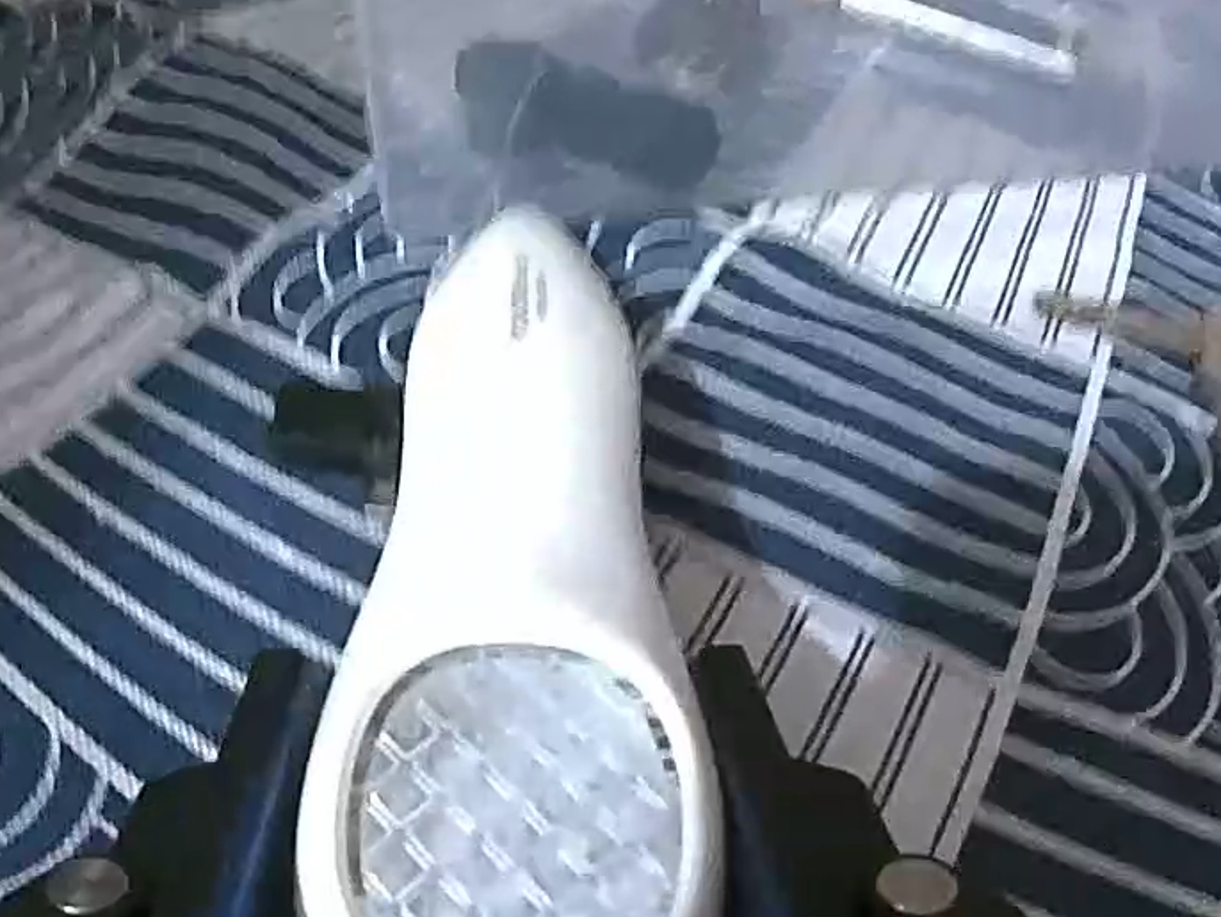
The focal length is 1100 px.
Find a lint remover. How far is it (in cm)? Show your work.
Position in the image: (508, 732)
Opposite edges: (333, 681), (689, 681)
Apparent size = 689 - 333 = 356 px
True size ~ 3.4 cm
Distance from the camera = focal length * true size / apparent size = 1100 * 3.4 / 356 = 10.5 cm
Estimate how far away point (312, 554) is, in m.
0.155
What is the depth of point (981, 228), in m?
0.208
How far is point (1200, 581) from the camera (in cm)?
14.6
